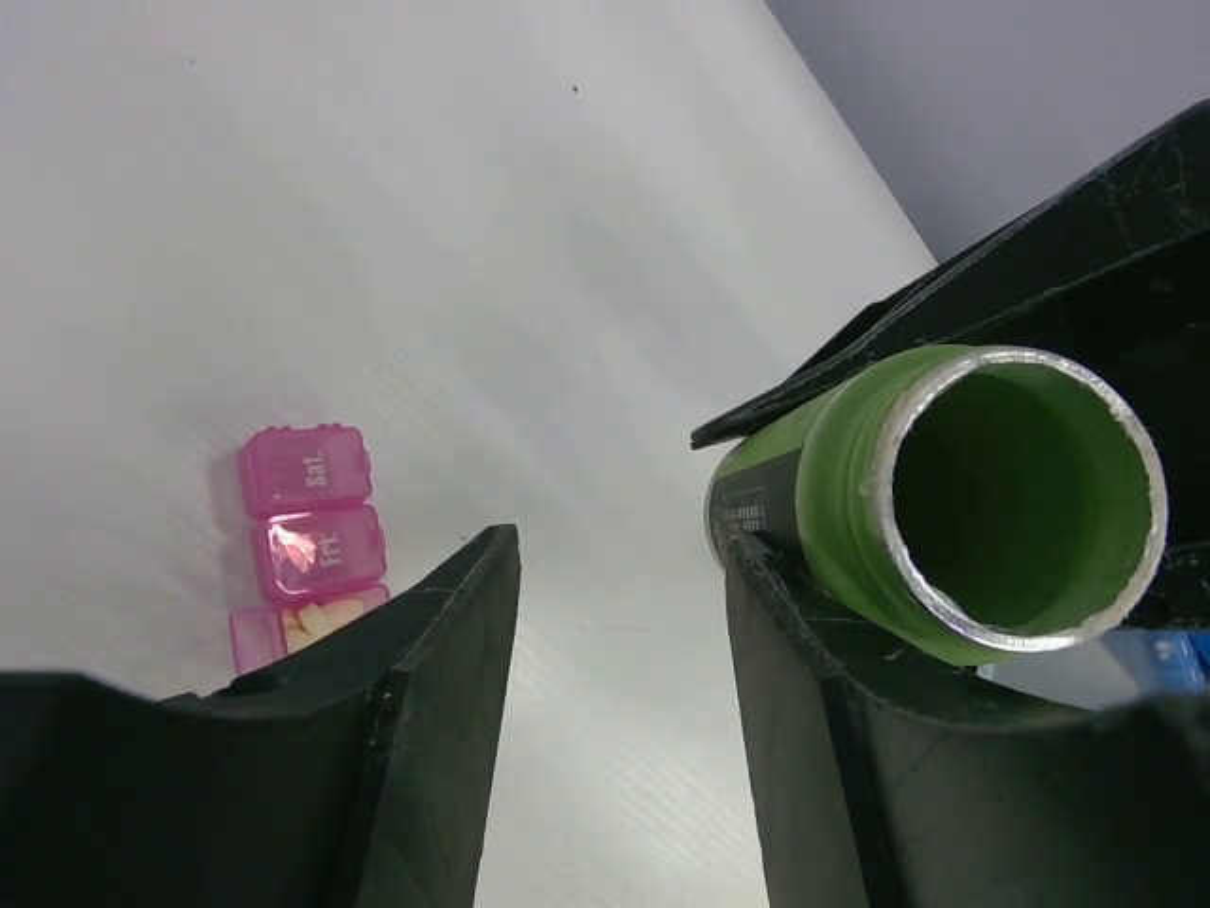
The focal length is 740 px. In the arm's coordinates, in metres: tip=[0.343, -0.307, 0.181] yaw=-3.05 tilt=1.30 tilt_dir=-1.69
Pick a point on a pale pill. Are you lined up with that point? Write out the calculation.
Pale pill: pixel (312, 619)
Going straight down, the gripper lands at: (619, 550)
Offset right in the picture: about -0.021 m
Offset up in the picture: about 0.000 m
Picture right, in the arm's axes = (cos(yaw), sin(yaw)) = (cos(-3.05), sin(-3.05)) = (-0.996, -0.091)
Picture up, in the arm's axes = (-sin(yaw), cos(yaw)) = (0.091, -0.996)
Move = offset right * picture right + offset up * picture up = -0.021 * (-0.996, -0.091) + 0.000 * (0.091, -0.996) = (0.021, 0.002) m
New position = tip + move = (0.343, -0.307) + (0.021, 0.002) = (0.364, -0.305) m
Length of the move = sqrt(0.021^2 + 0.002^2) = 0.021 m
Lined up (within 0.02 m)? 0.021 >= 0.02, so no
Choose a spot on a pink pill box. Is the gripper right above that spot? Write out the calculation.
Pink pill box: pixel (292, 468)
Going straight down, the gripper lands at: (619, 550)
Offset right in the picture: about -0.037 m
Offset up in the picture: about 0.048 m
Picture right, in the arm's axes = (cos(yaw), sin(yaw)) = (cos(-3.05), sin(-3.05)) = (-0.996, -0.091)
Picture up, in the arm's axes = (-sin(yaw), cos(yaw)) = (0.091, -0.996)
Move = offset right * picture right + offset up * picture up = -0.037 * (-0.996, -0.091) + 0.048 * (0.091, -0.996) = (0.041, -0.044) m
New position = tip + move = (0.343, -0.307) + (0.041, -0.044) = (0.384, -0.351) m
Length of the move = sqrt(0.041^2 + (-0.044)^2) = 0.060 m
Lined up (within 0.02 m)? 0.060 >= 0.02, so no
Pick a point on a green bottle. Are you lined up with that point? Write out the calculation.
Green bottle: pixel (968, 492)
Going straight down, the gripper lands at: (619, 550)
Offset right in the picture: about 0.044 m
Offset up in the picture: about 0.008 m
Picture right, in the arm's axes = (cos(yaw), sin(yaw)) = (cos(-3.05), sin(-3.05)) = (-0.996, -0.091)
Picture up, in the arm's axes = (-sin(yaw), cos(yaw)) = (0.091, -0.996)
Move = offset right * picture right + offset up * picture up = 0.044 * (-0.996, -0.091) + 0.008 * (0.091, -0.996) = (-0.043, -0.012) m
New position = tip + move = (0.343, -0.307) + (-0.043, -0.012) = (0.300, -0.319) m
Length of the move = sqrt((-0.043)^2 + (-0.012)^2) = 0.045 m
Lined up (within 0.02 m)? 0.045 >= 0.02, so no
